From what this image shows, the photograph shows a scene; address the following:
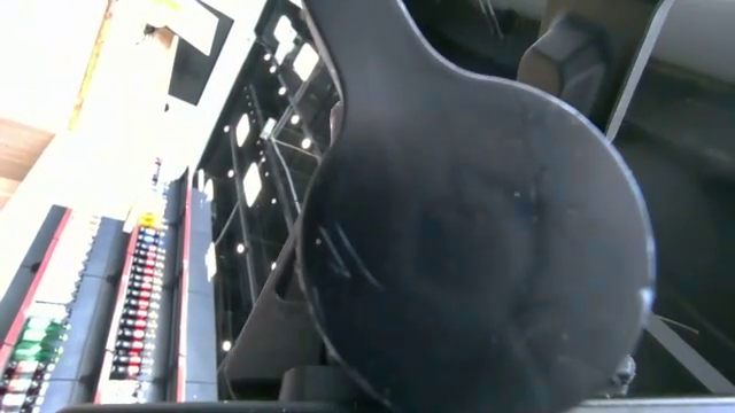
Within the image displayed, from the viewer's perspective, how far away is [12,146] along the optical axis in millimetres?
787

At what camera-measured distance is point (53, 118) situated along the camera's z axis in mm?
805

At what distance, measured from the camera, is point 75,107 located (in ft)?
2.67

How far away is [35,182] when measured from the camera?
0.66 metres

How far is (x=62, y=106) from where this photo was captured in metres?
0.80

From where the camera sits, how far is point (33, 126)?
31.07 inches

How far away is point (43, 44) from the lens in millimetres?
737
